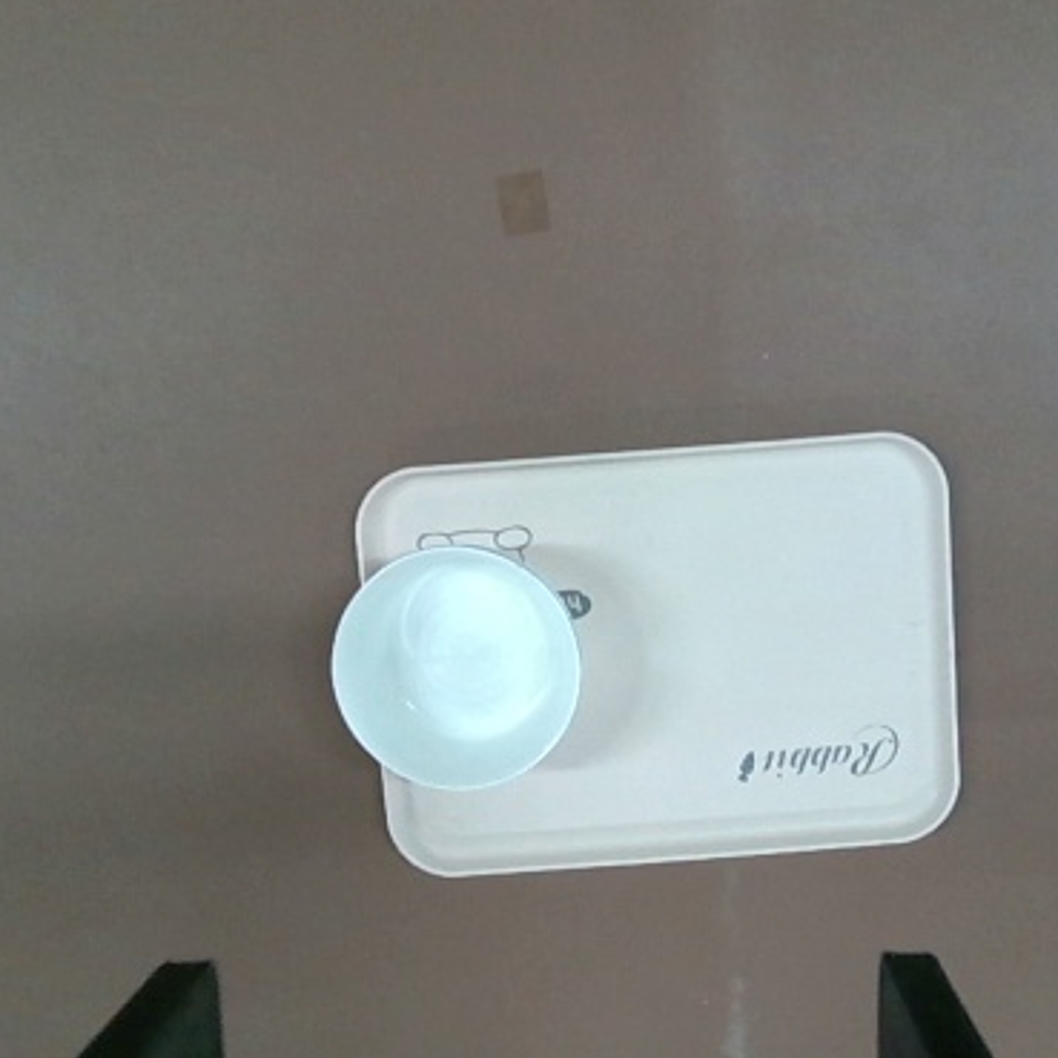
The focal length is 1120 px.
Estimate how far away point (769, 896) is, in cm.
60.7
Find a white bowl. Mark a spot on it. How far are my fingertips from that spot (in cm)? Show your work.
Where the fingertips would meet: pixel (555, 977), depth ≈ 16.4 cm
White bowl: pixel (454, 666), depth ≈ 57.4 cm
Forward = object depth - fingertip depth = 57.4 - 16.4 = 41.0 cm
Right of the fingertips ≈ -7.8 cm
Down from the fingertips ≈ -0.6 cm
Total distance = sqrt(forward^2 + right^2 + down^2) = sqrt(41.0^2 + (-7.8)^2 + (-0.6)^2) = 41.7 cm
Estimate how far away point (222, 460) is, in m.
0.575
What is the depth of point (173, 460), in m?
0.575
